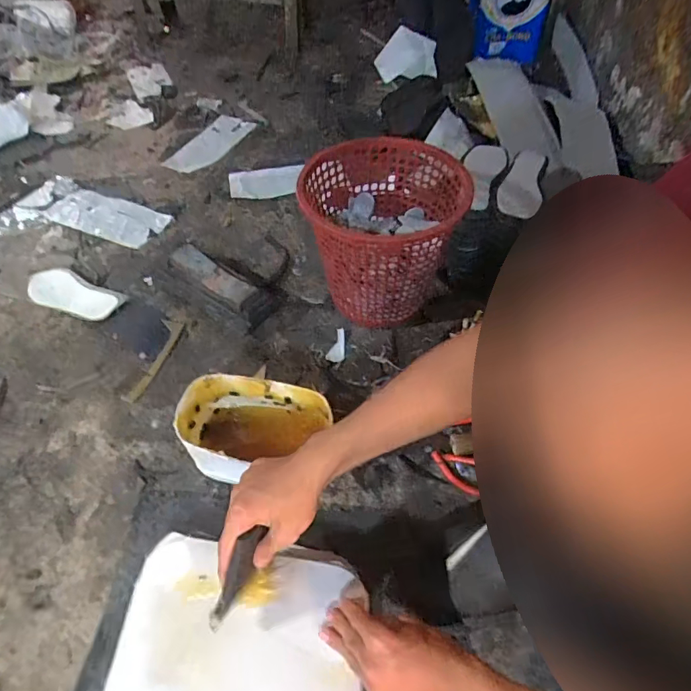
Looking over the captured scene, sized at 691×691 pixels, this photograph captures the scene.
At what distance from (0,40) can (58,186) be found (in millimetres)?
915

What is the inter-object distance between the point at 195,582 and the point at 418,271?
1.682ft

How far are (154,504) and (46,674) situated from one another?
208 millimetres

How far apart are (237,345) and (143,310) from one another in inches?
8.04

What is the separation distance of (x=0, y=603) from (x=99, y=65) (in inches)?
67.06

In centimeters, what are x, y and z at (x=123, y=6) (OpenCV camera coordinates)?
(-86.9, -132.8, 182.7)

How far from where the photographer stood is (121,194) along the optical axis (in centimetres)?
111.0

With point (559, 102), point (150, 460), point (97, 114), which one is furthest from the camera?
point (97, 114)

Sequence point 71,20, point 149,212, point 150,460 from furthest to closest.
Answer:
point 71,20 → point 149,212 → point 150,460

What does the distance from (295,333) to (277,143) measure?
26.90 inches

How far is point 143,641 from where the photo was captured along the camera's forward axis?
0.501 metres

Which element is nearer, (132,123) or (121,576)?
(121,576)

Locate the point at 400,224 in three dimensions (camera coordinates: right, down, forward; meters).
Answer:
(0.086, -0.191, 0.738)

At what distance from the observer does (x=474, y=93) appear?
1280mm

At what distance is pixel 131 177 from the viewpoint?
1.173 metres

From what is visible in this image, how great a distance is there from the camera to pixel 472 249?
0.832 metres

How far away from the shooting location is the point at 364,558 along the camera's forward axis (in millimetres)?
608

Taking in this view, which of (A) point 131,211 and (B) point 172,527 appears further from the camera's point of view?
(A) point 131,211

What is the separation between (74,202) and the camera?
1087 mm

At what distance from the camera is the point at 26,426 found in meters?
0.722

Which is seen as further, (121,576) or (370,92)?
(370,92)

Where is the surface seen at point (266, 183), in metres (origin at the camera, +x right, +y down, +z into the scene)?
(-0.195, -0.399, 1.151)

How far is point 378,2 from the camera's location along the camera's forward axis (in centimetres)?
165.4
